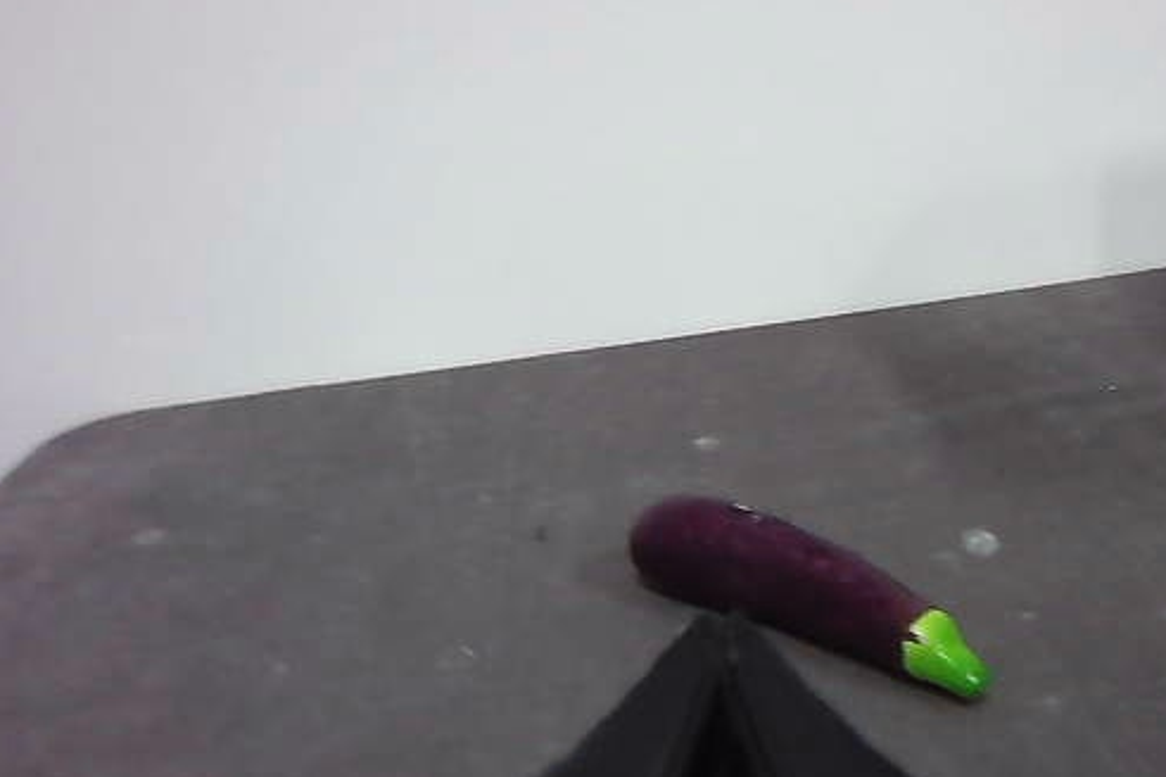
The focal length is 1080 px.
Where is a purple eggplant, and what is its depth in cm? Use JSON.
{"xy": [784, 576], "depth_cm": 41.9}
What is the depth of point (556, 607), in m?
0.471
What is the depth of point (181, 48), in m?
0.655
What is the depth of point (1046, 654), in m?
0.406
